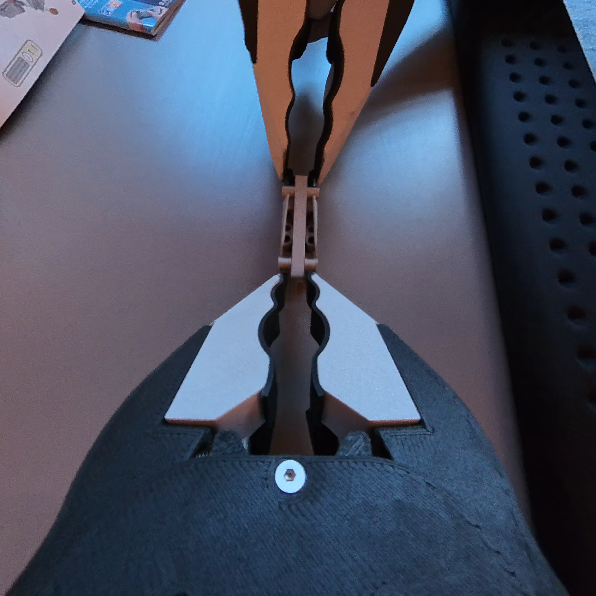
### Out of the surface at (555, 100) and the surface at (49, 501), which is closer in?
The surface at (49, 501).

### how far between the surface at (484, 274) and the surface at (465, 380)
About 7.4 centimeters.

### how far away is the surface at (131, 334) from the camera in this shot
About 15.4 centimeters.

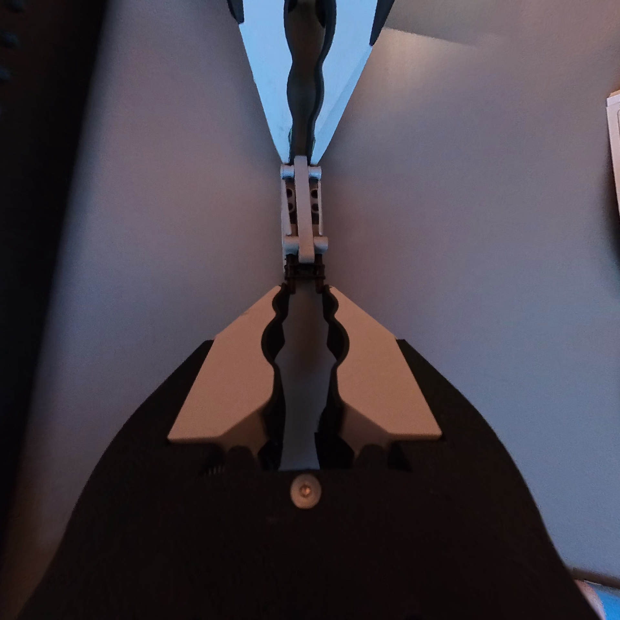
### Out of the surface at (254, 263) and the surface at (388, 433), which is closer in?
The surface at (388, 433).

### how far between the surface at (224, 354) and the surface at (254, 263)
About 8.1 centimeters.

### how far away is the surface at (112, 46) from the camera in this shot
About 16.3 centimeters.

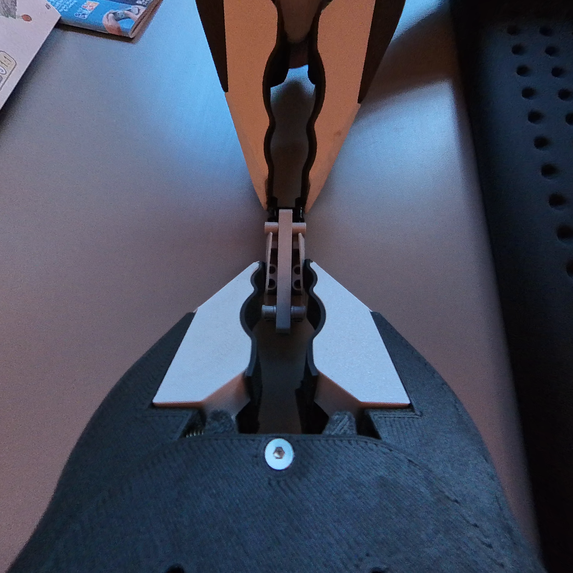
### Out of the surface at (54, 444) and the surface at (66, 46), which is closer in?
The surface at (54, 444).

### how far between the surface at (539, 335) and the surface at (81, 396)
About 25.0 centimeters.

### how far away is the surface at (81, 396) from the camera in this shot
About 13.5 centimeters.

